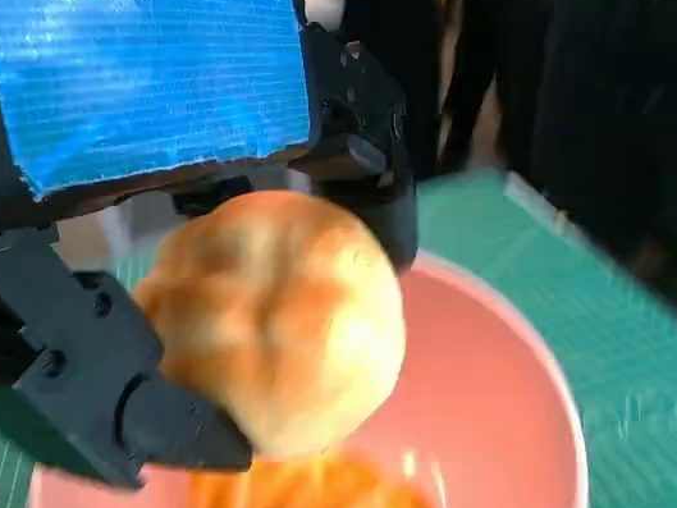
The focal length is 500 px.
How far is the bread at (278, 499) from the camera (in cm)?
21.7
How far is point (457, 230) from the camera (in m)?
0.448
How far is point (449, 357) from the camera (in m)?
0.240
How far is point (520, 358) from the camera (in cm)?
20.8
